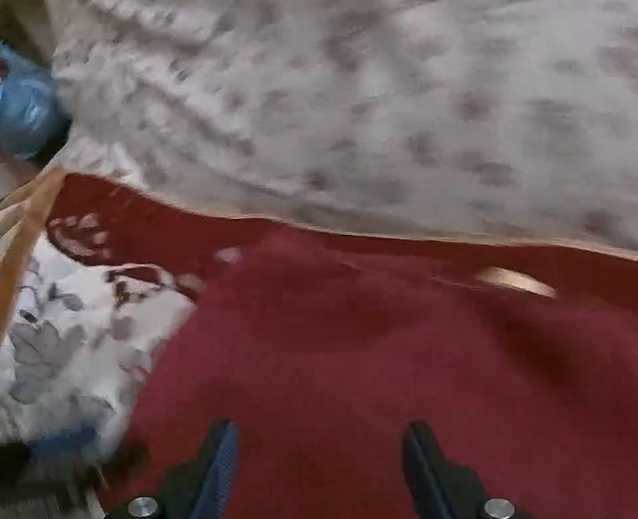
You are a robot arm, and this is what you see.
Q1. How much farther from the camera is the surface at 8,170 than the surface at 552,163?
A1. by 61.6 cm

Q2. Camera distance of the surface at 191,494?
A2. The camera is 7.6 cm from the surface at 191,494.

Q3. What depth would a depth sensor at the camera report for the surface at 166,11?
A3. Depth: 45.6 cm.

